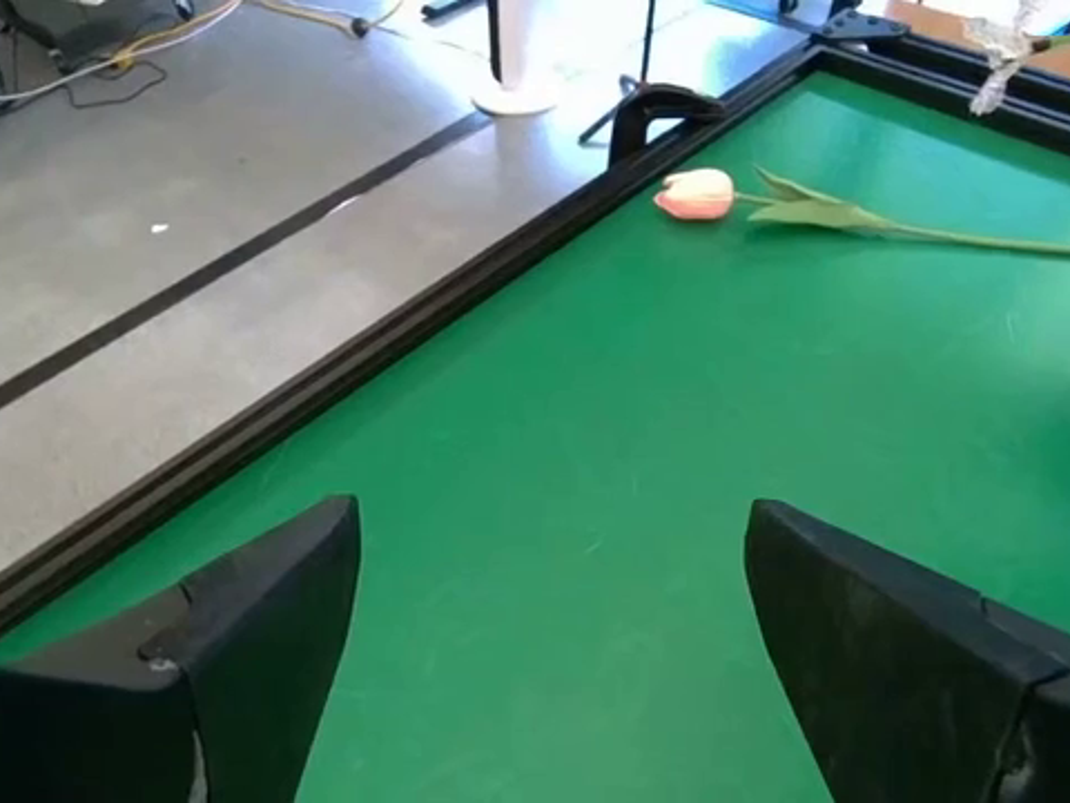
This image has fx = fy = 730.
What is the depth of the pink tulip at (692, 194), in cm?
49.0
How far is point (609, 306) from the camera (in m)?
0.466
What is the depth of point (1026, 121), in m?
0.553
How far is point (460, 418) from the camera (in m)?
0.420
